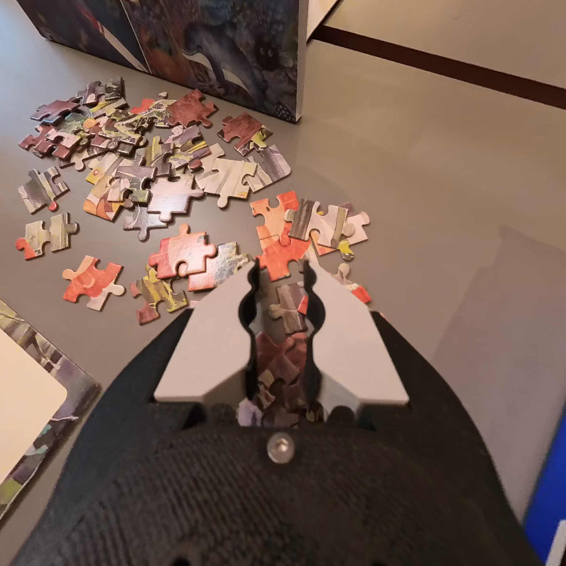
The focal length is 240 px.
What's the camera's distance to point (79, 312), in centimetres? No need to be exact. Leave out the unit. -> 16
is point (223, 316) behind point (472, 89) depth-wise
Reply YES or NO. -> NO
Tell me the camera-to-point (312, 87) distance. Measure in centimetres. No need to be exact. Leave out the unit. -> 20
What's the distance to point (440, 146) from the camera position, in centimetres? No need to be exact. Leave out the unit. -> 18
